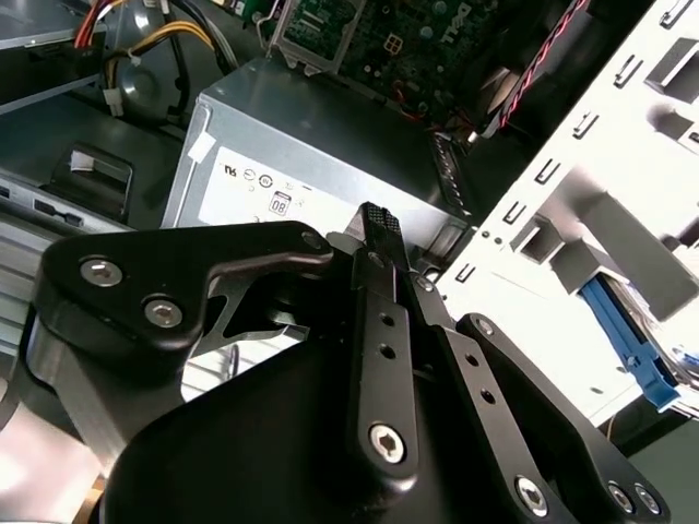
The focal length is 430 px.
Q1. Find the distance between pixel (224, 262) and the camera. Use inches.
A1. 4 inches

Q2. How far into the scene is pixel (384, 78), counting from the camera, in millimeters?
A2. 303 millimeters

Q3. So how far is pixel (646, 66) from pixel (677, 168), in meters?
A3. 0.25 meters

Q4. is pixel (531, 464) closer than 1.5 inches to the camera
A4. no

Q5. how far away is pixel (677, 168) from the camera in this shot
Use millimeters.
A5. 346 millimeters

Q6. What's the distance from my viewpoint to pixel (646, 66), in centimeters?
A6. 16 centimeters

